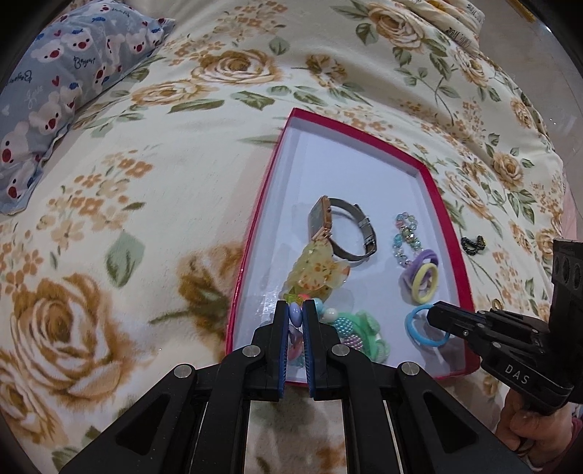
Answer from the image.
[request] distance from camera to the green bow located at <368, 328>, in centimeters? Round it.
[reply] 13 centimeters.
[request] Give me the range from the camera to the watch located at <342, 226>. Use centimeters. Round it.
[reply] 20 centimeters.
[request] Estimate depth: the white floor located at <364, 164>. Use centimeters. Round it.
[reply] 27 centimeters.
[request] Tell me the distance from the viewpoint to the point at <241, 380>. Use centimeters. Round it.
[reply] 6 centimeters.
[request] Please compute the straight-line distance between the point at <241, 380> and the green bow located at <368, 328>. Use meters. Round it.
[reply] 0.10 meters.
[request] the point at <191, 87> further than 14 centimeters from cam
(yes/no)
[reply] Yes.
